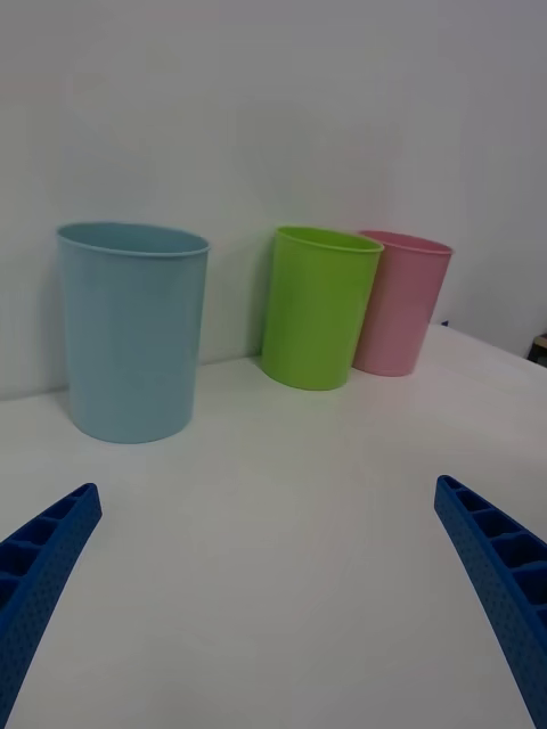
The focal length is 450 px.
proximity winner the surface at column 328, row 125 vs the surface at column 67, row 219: surface at column 67, row 219
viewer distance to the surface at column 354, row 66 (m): 0.66
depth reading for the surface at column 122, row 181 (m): 0.54
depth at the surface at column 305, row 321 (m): 0.66
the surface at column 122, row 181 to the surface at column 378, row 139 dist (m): 0.44
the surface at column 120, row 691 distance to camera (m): 0.28
